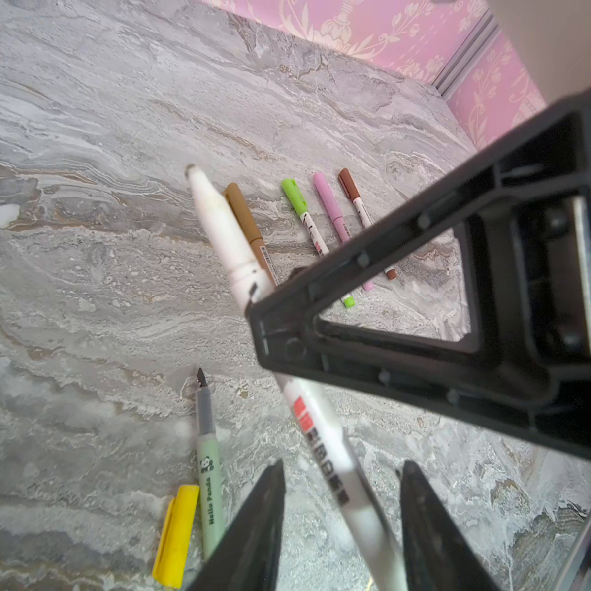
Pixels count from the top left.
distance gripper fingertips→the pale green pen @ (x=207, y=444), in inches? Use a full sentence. From the fingertips, the distance to the pale green pen @ (x=207, y=444) comes to 5.3 inches.
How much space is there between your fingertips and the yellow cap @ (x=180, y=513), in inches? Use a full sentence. Measured from the fingertips, the yellow cap @ (x=180, y=513) is 5.3 inches away.
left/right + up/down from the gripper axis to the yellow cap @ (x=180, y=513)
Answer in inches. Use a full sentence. The sideways and vertical offset from the gripper's axis to the yellow cap @ (x=180, y=513) is 3.4 inches left and 3.6 inches down.
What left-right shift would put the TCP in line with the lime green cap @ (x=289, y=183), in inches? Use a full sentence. I need to move sideways to line up with the lime green cap @ (x=289, y=183), and the move is 2.0 inches left.
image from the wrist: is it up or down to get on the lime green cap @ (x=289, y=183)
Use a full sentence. In the gripper's camera frame, the direction toward the lime green cap @ (x=289, y=183) is up.
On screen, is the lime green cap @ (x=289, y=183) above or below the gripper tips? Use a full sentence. In the picture, the lime green cap @ (x=289, y=183) is above the gripper tips.
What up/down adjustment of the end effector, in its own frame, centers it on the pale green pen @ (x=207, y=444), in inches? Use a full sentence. For the arm to point straight at the pale green pen @ (x=207, y=444), its up/down shift in the gripper's own frame is 3.1 inches down.
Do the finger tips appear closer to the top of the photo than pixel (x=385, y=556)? Yes.
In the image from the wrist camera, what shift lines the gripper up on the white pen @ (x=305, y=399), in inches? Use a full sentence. The in-plane displacement between the gripper axis and the white pen @ (x=305, y=399) amounts to 0.4 inches left and 0.8 inches up.
